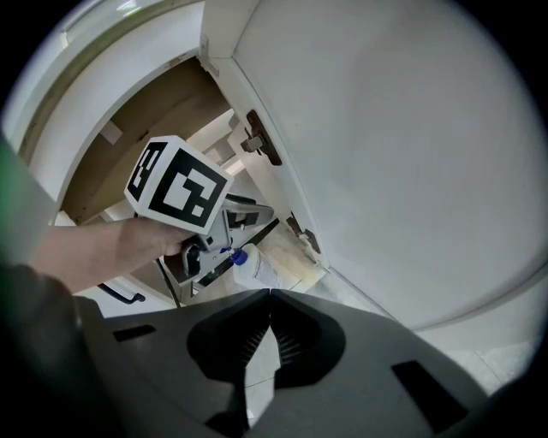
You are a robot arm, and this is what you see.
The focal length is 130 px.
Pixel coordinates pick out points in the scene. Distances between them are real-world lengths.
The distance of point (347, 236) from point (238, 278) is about 20.9 centimetres.
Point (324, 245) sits 20.7 centimetres from the camera.
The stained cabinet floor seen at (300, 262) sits 36.4 centimetres from the camera.
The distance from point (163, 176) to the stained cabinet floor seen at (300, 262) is 36.3 centimetres.
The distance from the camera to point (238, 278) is 24.1 centimetres.
